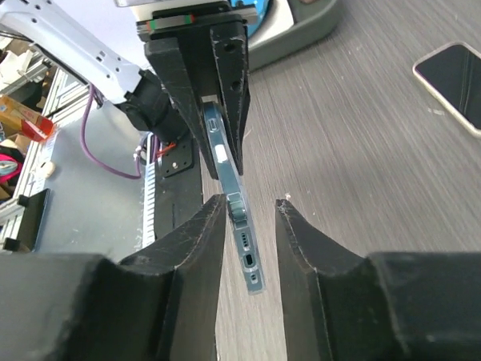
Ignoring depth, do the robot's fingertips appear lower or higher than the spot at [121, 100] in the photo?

lower

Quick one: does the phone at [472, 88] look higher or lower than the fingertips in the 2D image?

higher

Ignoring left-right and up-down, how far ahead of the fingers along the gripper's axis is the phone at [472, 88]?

about 25.6 centimetres

